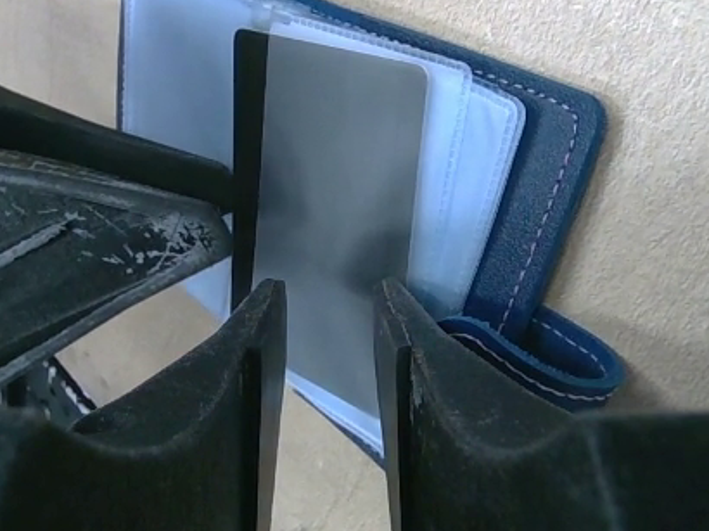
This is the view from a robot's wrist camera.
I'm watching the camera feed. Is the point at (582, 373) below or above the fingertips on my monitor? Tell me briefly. In the image, the point at (582, 373) is below the fingertips.
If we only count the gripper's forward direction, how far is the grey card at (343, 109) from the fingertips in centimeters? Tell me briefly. Something like 3.0 centimetres.
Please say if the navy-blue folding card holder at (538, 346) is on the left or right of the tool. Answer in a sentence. For the navy-blue folding card holder, it's right.
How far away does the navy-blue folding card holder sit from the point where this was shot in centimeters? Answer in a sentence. I'd say 13.0 centimetres.
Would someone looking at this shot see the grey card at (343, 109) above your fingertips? Yes.
